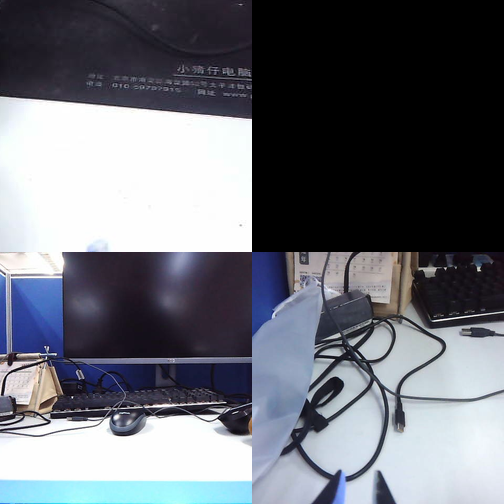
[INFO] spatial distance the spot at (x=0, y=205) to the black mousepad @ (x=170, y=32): 7.1 inches.
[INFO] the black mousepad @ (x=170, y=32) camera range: 13.0 inches.
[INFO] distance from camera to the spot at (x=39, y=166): 9.7 inches.
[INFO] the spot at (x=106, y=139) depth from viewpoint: 10.3 inches.
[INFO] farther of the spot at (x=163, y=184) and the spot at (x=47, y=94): The spot at (x=47, y=94).
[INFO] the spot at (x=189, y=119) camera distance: 10.8 inches.
